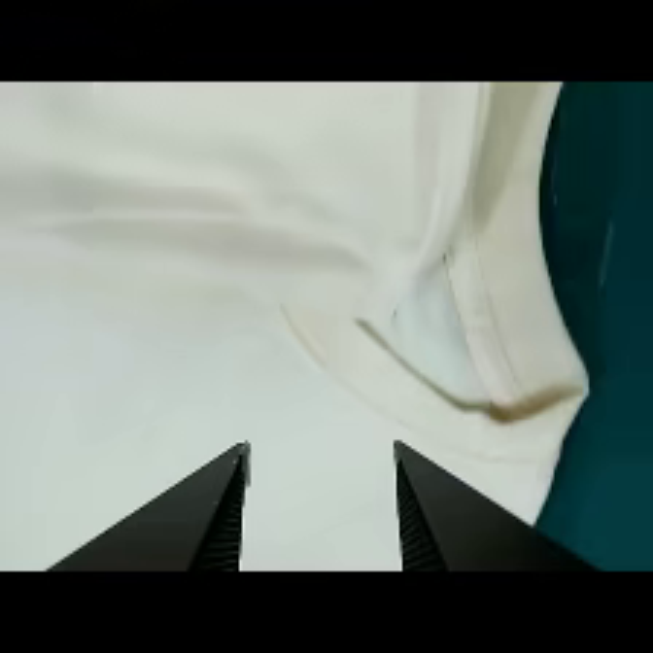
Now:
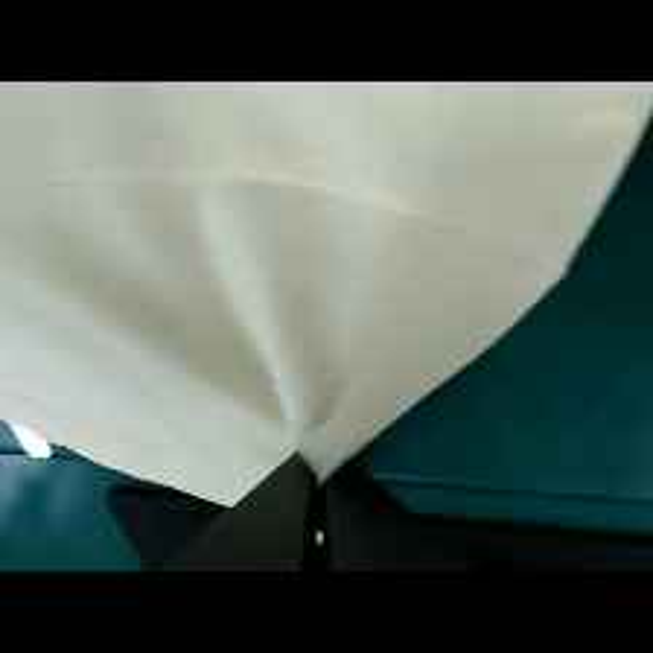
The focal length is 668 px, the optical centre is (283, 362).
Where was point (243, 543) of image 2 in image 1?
on the gripper
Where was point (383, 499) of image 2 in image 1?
on the gripper
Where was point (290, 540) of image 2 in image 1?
on the gripper
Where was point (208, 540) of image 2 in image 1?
on the gripper
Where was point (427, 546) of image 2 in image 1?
on the gripper
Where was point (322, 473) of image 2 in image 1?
on the gripper
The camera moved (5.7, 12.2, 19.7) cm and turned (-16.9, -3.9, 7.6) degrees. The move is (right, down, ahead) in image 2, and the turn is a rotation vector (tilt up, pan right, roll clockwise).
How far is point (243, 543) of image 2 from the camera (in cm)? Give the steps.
Match in image 1: it moves with the camera, so can't triangulate
Depth by eye ≈ 11.2 cm
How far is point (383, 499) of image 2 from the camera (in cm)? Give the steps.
Match in image 1: it moves with the camera, so can't triangulate
Depth by eye ≈ 12.7 cm
